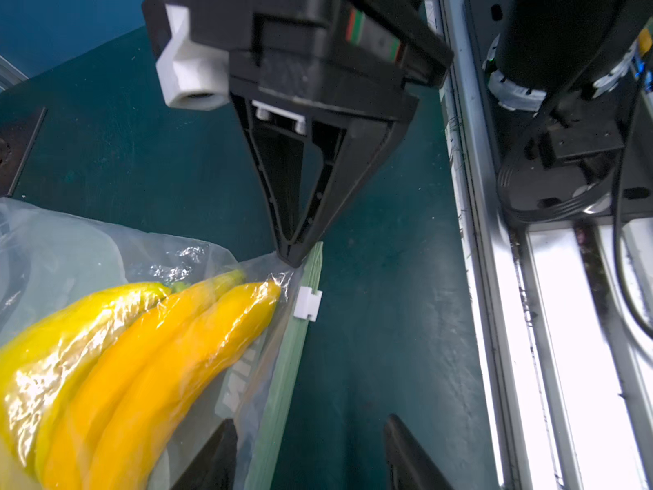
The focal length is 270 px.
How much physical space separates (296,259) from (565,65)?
17.0cm

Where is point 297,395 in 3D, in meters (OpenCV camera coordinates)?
(-0.018, 0.084, 0.159)

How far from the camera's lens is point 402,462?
70mm

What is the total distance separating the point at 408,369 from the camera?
0.151 meters

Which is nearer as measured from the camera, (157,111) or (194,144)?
(194,144)

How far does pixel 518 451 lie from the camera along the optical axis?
12.9 centimetres

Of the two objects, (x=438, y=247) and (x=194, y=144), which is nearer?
(x=438, y=247)

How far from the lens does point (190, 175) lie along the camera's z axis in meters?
0.244

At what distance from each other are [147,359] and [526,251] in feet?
0.705

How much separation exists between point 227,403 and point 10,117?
0.542m

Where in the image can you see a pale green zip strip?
(288, 381)

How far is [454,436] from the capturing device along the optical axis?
0.136 metres

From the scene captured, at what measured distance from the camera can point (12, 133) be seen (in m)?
0.364

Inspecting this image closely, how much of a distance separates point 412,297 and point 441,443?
6.9 centimetres

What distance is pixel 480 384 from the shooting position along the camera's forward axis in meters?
0.141

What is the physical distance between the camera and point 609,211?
5.71 inches

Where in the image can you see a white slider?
[307,302]

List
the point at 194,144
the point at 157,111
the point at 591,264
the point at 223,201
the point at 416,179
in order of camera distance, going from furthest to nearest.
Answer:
the point at 157,111 → the point at 194,144 → the point at 223,201 → the point at 416,179 → the point at 591,264

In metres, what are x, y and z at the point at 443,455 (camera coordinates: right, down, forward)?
(0.057, 0.097, 0.134)
